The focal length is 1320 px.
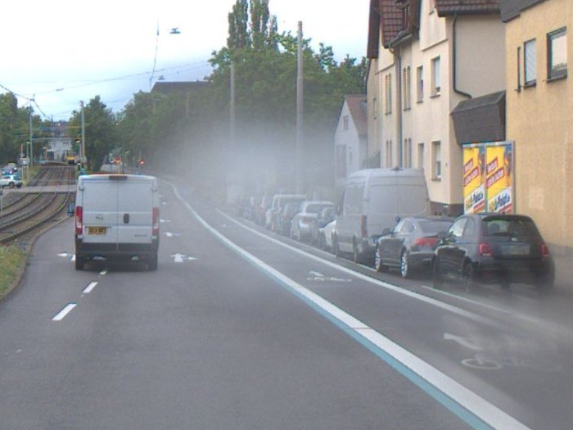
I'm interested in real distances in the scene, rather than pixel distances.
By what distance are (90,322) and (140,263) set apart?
1378 centimetres

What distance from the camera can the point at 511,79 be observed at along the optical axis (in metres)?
43.1

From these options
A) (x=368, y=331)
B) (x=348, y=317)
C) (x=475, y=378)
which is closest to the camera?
(x=475, y=378)

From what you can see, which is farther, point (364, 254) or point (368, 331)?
point (364, 254)

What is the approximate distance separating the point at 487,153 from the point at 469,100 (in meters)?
4.03

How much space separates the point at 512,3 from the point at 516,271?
19029mm

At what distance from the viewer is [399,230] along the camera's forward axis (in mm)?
30485

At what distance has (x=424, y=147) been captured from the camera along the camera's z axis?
59166mm

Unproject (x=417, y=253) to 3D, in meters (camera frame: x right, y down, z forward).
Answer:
(2.97, 0.83, 30.47)

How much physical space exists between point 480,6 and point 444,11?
1.39m

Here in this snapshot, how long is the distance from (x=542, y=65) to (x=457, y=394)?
28038mm

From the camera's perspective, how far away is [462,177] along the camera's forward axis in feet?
168

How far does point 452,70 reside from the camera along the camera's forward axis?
5102 cm

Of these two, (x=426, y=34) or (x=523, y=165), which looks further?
(x=426, y=34)

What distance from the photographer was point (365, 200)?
36.4 meters

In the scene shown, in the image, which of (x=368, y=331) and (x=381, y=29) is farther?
(x=381, y=29)

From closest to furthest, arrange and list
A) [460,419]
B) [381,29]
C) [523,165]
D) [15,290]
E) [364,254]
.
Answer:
[460,419] < [15,290] < [364,254] < [523,165] < [381,29]

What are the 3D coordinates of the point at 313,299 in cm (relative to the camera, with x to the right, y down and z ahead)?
(44, 137, 2272)

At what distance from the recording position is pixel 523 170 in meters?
40.4

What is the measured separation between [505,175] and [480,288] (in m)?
18.9

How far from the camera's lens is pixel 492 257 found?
2506 centimetres

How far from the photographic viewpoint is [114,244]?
30.7 meters

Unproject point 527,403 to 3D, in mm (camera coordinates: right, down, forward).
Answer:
(1935, 1454, 10919)
